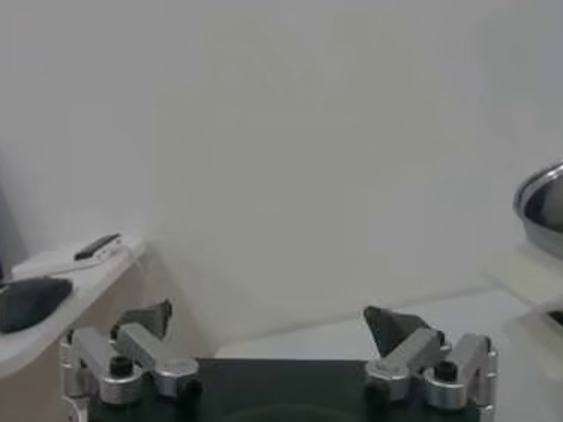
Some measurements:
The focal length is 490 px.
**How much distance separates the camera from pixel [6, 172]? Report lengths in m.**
0.78

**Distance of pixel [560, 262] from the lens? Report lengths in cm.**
35

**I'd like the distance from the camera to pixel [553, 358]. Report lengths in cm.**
36

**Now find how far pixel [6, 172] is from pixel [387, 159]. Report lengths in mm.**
608

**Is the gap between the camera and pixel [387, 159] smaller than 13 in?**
No.

